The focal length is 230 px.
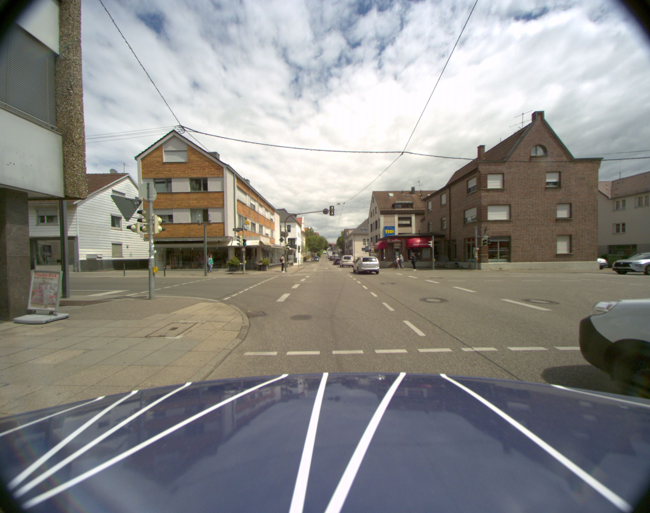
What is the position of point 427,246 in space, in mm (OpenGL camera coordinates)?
(12060, 1482, -27225)

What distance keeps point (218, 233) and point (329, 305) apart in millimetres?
16674

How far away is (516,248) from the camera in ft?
69.5

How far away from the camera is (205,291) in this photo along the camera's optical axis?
1043cm

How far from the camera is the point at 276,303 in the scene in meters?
8.13

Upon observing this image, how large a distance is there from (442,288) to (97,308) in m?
13.2

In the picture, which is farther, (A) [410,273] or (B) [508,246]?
(B) [508,246]

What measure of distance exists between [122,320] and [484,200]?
2598 cm

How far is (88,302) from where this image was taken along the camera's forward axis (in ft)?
26.0

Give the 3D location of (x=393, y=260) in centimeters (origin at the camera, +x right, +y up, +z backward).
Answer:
(880, -19, -2984)

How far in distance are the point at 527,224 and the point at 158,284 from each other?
29.8m

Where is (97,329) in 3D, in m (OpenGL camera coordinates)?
(-5.06, -1.55, -5.04)

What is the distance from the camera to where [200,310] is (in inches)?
270

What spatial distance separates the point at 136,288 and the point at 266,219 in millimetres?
23034

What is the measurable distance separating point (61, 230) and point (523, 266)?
99.9ft

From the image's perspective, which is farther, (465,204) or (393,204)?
(393,204)

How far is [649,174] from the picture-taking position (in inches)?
994

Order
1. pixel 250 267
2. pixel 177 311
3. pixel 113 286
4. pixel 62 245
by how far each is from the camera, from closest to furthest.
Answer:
1. pixel 177 311
2. pixel 62 245
3. pixel 113 286
4. pixel 250 267

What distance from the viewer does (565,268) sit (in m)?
21.1

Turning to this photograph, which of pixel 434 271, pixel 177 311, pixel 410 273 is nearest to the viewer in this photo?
pixel 177 311

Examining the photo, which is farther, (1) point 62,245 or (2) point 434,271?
(2) point 434,271

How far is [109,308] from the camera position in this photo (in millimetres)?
6890

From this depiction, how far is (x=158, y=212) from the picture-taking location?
67.7 feet
